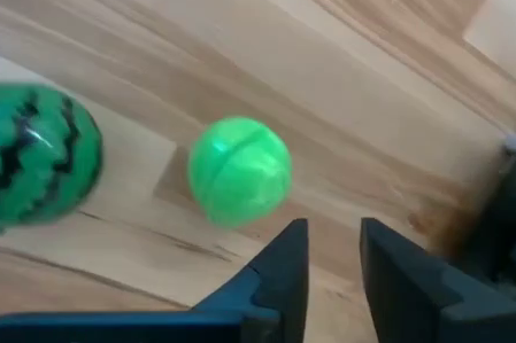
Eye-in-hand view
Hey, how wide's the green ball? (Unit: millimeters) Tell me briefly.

Measured across, the green ball comes to 49 millimetres.

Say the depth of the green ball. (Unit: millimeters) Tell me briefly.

From the viewpoint of this photo, the green ball is 165 millimetres away.

